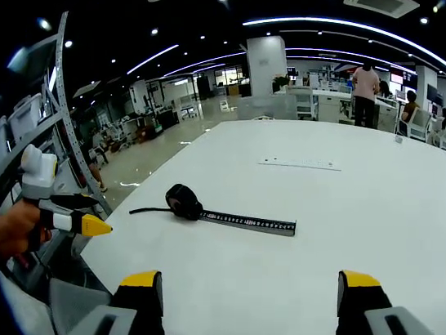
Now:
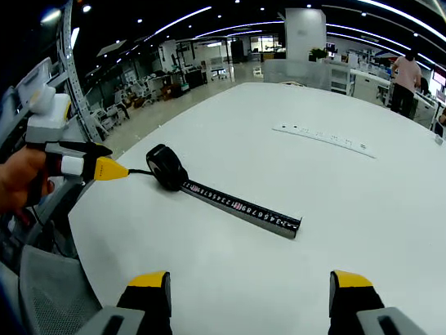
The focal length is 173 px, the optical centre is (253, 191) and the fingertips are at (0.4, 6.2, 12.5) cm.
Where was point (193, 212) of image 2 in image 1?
[211, 233]
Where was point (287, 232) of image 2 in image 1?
[288, 232]
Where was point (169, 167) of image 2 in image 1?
[188, 202]
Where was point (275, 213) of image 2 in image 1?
[277, 222]
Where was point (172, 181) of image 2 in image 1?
[191, 213]
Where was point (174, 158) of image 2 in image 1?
[192, 195]
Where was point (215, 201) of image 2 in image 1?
[230, 222]
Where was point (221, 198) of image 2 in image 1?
[235, 219]
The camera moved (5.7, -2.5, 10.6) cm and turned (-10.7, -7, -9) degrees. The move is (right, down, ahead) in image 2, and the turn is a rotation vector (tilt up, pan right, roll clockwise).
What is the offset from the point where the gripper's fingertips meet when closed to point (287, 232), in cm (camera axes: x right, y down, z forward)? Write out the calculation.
Match in image 1: (288, 232)
Lens distortion: small
Corrected for the turn = (288, 232) rotated by (10.7, 7, 9) degrees = (305, 206)
Shift in y = 206 − 232 = -26 px
Pixels from centre = 206 − 191 = 15 px
Depth = (focal length × move down − pixels from centre × move ahead) ÷ shift = (173 × (-2.5) − 15 × 10.6) ÷ (-26) = (-432.5 − 159) ÷ (-26) = -591.5 ÷ (-26) = 22.8 cm
Right of the camera ≈ 4.7 cm
Down from the camera ≈ 5.5 cm
Offset = (right, down, depth) − fingertips = (4.7, 5.5, 22.8) − (0.4, 6.2, 12.5) = (4.3, -0.7, 10.3) cm
Would closing now pinch that exact spot? no
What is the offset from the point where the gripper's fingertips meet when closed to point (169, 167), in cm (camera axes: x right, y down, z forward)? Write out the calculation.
Match in image 1: (188, 202)
Lens distortion: too large to triangulate
Depth ≈ 29.0 cm
Right of the camera ≈ -15.4 cm
Down from the camera ≈ -4.6 cm
Offset = (right, down, depth) − fingertips = (-15.4, -4.6, 29.0) − (0.4, 6.2, 12.5) = (-15.8, -10.8, 16.5) cm
Would closing now pinch that exact spot? no
